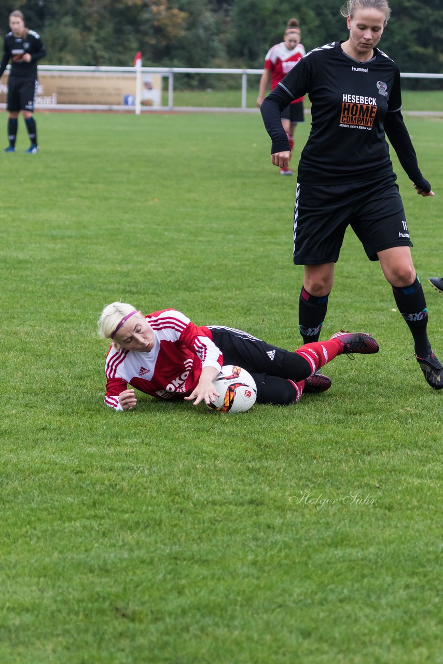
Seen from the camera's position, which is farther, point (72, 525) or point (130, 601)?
point (72, 525)

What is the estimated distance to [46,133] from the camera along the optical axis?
48156mm

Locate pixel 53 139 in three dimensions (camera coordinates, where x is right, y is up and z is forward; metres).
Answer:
(-3.91, 4.47, 44.28)

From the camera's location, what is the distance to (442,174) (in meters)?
32.2

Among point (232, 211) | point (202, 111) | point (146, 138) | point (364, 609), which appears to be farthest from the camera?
point (202, 111)

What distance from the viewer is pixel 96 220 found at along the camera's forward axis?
72.4ft

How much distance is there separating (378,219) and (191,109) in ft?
225

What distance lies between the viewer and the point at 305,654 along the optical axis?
522 centimetres

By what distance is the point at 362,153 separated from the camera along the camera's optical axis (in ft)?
33.2

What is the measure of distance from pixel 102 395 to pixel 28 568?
4.14 meters

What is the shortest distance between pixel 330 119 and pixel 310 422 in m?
1.68

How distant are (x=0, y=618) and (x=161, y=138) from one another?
41292mm

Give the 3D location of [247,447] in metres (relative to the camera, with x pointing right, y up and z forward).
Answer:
(0.12, -0.52, 8.58)

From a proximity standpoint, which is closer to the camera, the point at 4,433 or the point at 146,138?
the point at 4,433

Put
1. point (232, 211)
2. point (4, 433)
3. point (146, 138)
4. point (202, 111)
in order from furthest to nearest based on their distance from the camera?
point (202, 111)
point (146, 138)
point (232, 211)
point (4, 433)

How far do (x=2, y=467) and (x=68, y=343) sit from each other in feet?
14.1

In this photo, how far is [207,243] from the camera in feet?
64.5

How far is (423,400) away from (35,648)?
202 inches

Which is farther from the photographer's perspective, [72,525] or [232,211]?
[232,211]

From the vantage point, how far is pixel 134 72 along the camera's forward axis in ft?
246

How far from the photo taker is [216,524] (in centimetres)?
688

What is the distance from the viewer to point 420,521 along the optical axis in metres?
6.96

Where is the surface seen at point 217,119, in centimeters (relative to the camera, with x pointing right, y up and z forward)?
(-15, 740, 6637)
